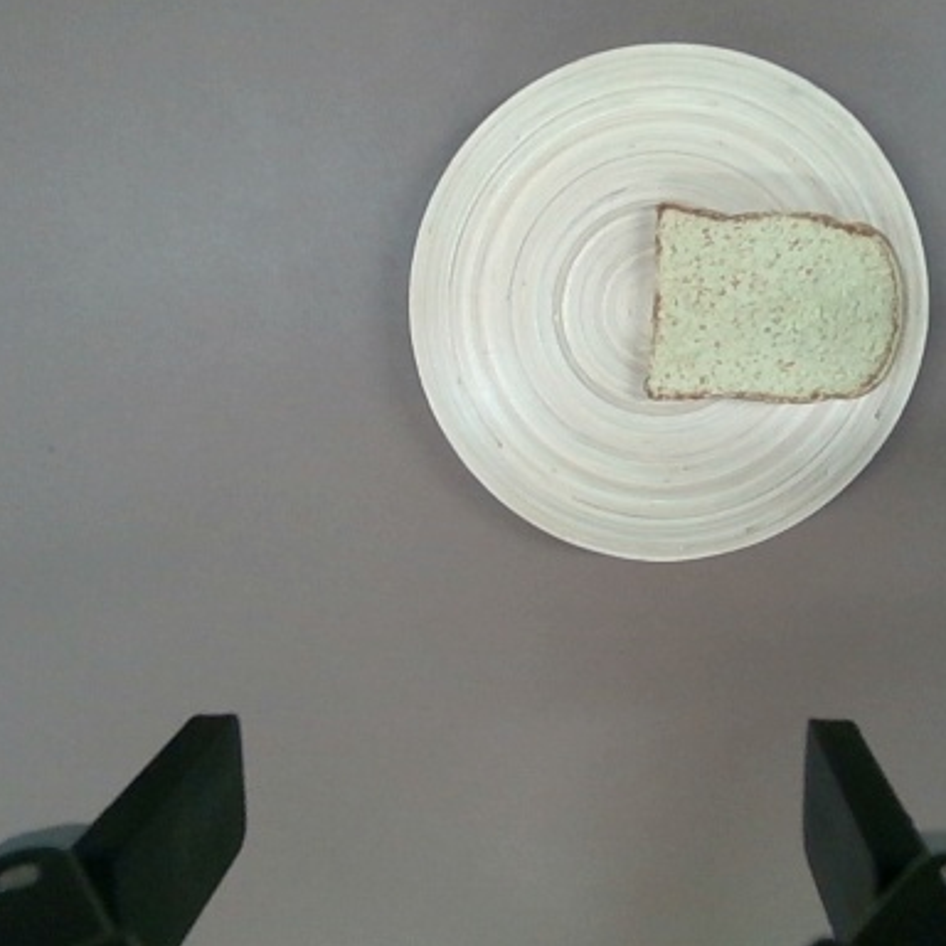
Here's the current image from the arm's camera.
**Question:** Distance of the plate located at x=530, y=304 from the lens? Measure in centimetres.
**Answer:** 58.8 centimeters

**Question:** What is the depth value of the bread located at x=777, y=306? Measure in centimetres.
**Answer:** 55.7 centimeters

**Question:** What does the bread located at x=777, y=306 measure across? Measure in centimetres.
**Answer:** 14.0 centimeters

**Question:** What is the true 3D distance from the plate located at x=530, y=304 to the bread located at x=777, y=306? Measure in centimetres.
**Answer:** 14.9 centimeters

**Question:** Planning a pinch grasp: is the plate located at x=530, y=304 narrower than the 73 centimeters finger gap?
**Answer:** yep

